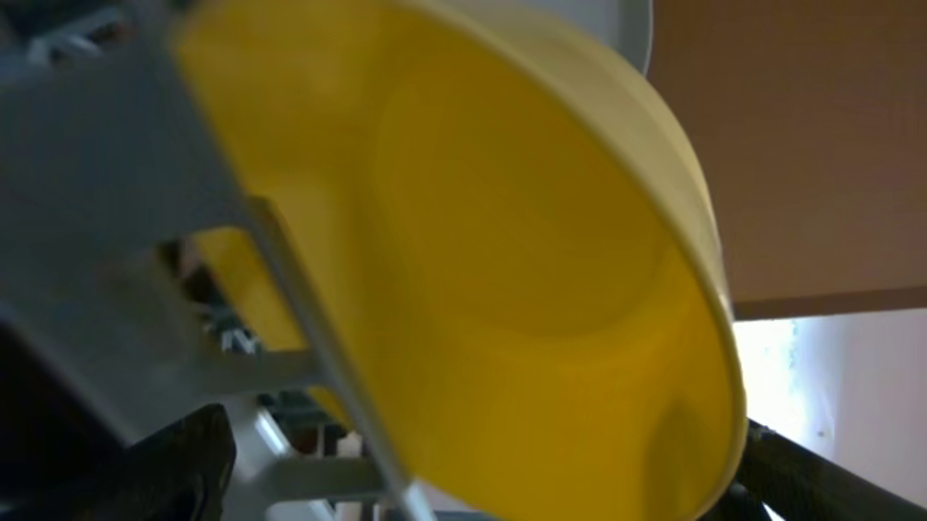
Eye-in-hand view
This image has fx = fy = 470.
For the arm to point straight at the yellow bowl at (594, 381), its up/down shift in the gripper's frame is 0.021 metres down.
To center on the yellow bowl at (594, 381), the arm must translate right.
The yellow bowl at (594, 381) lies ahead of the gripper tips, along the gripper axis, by 0.038 metres.
